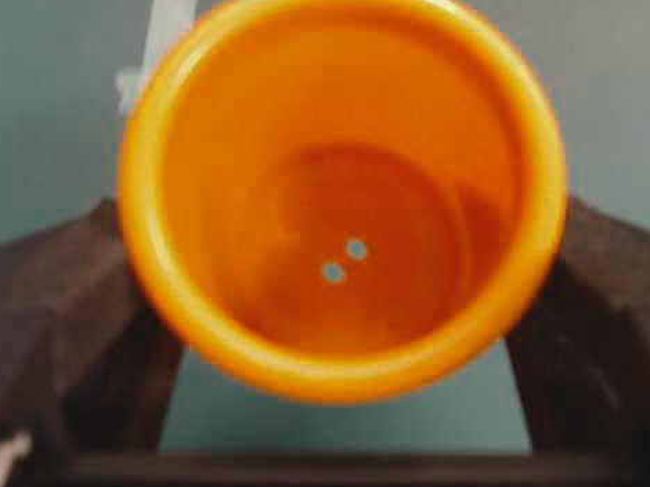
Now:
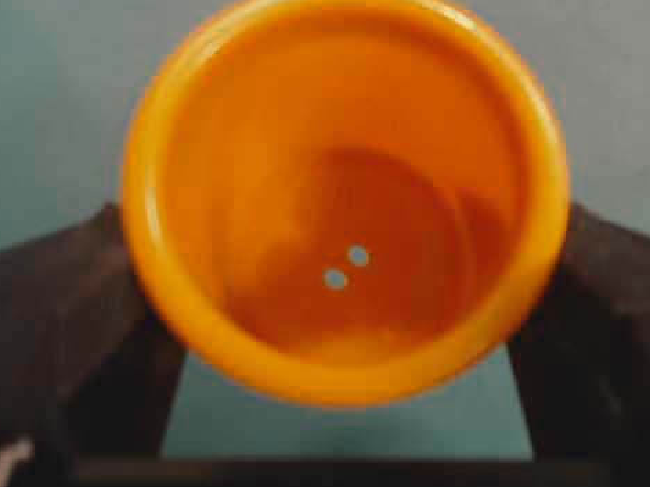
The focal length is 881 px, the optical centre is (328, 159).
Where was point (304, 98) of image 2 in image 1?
moved
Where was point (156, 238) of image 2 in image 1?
moved
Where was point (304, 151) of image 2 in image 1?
moved
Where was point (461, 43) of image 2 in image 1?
moved
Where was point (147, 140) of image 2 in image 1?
moved
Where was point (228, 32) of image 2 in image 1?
moved
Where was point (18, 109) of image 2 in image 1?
out of view
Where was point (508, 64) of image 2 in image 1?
moved
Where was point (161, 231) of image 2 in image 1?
moved
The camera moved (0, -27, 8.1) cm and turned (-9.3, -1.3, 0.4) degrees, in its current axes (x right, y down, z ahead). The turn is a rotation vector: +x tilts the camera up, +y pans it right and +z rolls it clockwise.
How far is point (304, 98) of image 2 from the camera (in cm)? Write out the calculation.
Match in image 1: it moved, so can't triangulate
Depth by eye ≈ 13.6 cm
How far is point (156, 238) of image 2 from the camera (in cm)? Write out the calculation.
Match in image 1: it moved, so can't triangulate
Depth by eye ≈ 10.7 cm
